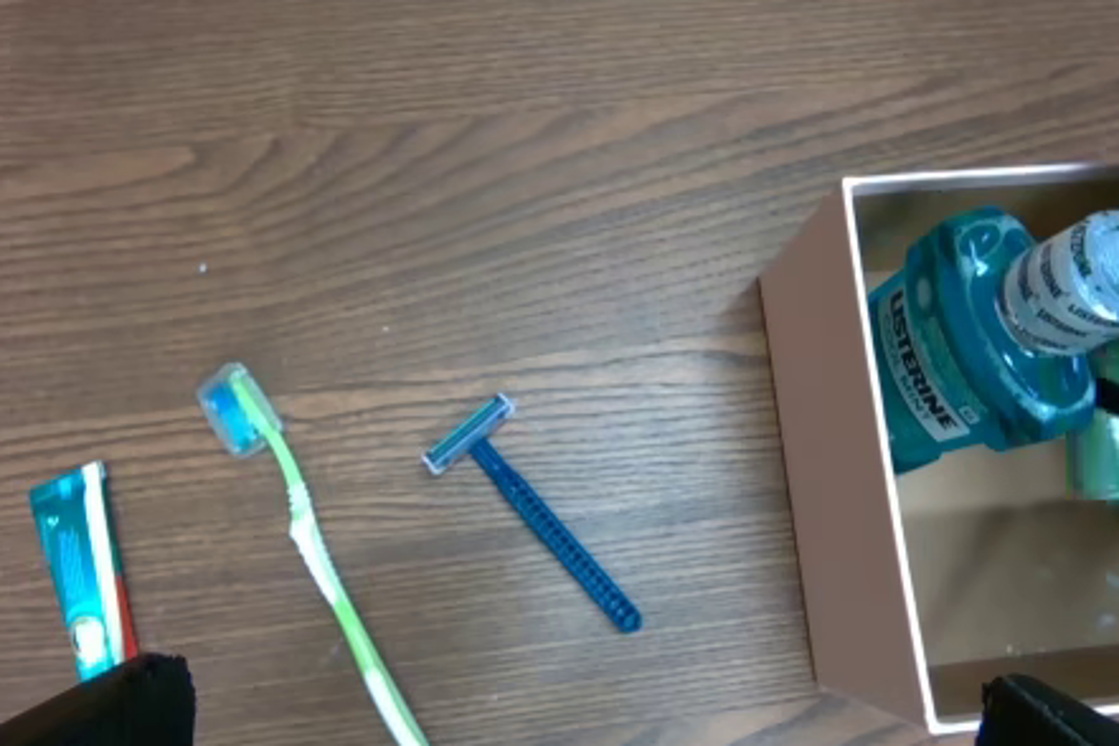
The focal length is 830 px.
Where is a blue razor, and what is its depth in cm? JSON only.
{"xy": [468, 442], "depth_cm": 34.7}
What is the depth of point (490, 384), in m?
0.366
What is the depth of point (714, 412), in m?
0.372
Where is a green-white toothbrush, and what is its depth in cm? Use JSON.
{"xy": [237, 407], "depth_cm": 34.6}
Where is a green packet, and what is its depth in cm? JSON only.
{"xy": [67, 501], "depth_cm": 33.6}
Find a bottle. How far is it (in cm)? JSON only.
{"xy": [998, 305], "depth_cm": 24.2}
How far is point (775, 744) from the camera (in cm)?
34.8
